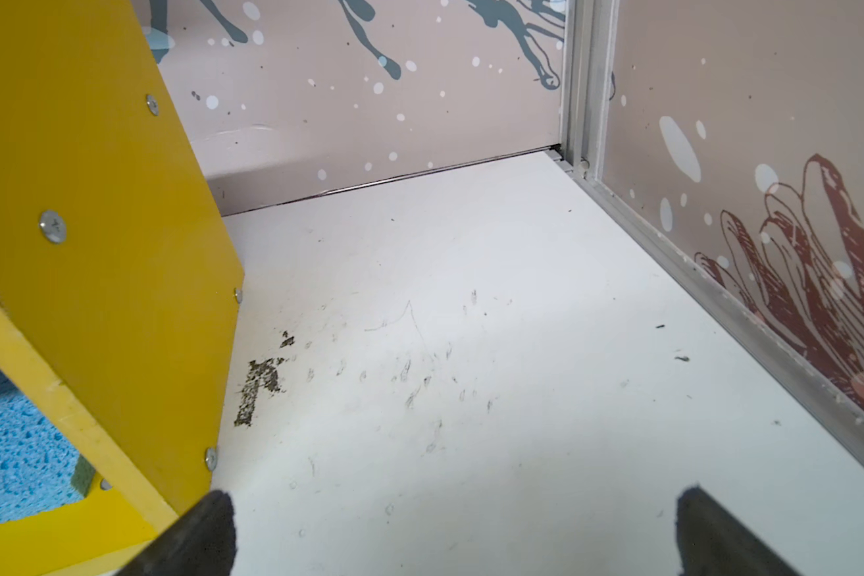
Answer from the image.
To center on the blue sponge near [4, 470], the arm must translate left.
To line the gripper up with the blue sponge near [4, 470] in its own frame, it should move 8.3 inches to the left and 3.6 inches down.
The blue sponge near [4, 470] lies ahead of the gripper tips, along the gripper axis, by 3.3 inches.
